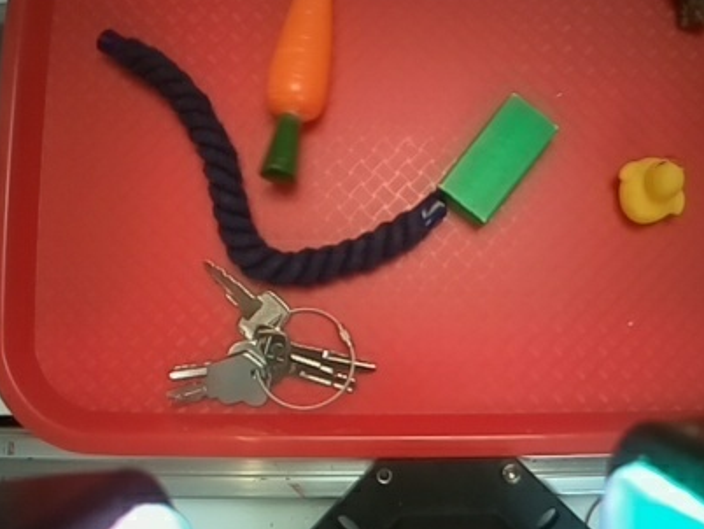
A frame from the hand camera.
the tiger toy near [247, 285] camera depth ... no tiger toy in this image
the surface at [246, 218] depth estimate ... 11 inches
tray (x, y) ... [396, 424]
